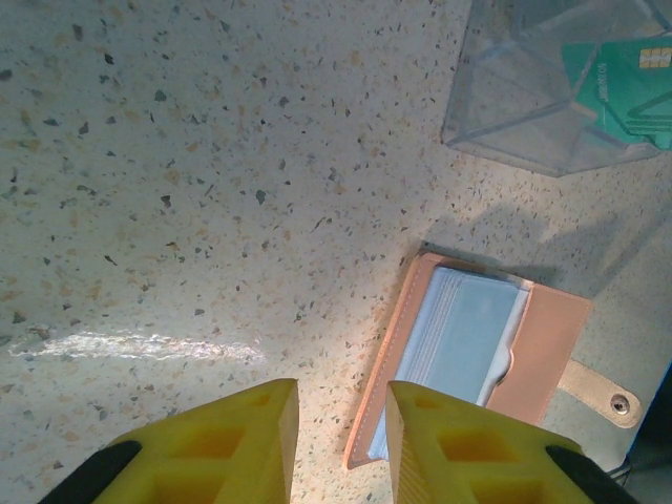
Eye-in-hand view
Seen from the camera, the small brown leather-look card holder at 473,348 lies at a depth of 20 cm.
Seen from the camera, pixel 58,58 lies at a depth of 9 cm.
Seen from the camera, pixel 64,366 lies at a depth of 11 cm.
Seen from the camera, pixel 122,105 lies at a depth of 10 cm.
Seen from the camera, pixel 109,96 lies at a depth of 9 cm.
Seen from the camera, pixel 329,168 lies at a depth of 14 cm.
